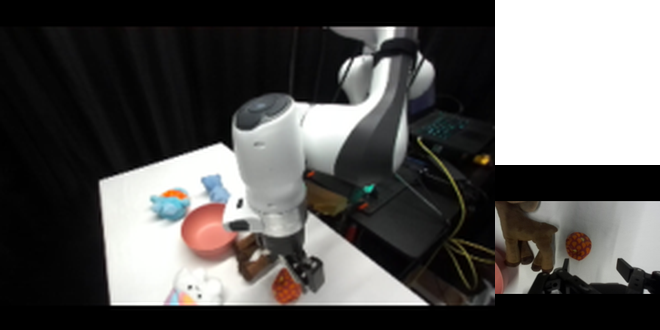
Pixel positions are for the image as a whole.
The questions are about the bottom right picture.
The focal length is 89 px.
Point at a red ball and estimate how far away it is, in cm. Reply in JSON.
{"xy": [578, 246], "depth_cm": 19.5}
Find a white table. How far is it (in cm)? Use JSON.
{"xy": [620, 227], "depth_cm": 25.2}
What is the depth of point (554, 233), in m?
0.232
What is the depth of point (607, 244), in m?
0.257
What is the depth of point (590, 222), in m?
0.238
